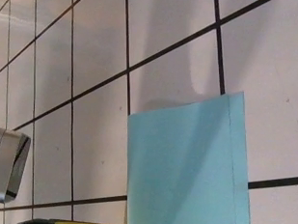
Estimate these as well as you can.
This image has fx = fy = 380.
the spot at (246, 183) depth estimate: 20.1 cm
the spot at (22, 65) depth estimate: 52.1 cm
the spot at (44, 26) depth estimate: 47.2 cm
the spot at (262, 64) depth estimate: 20.3 cm
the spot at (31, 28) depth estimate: 51.2 cm
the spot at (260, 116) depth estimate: 19.9 cm
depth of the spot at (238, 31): 22.1 cm
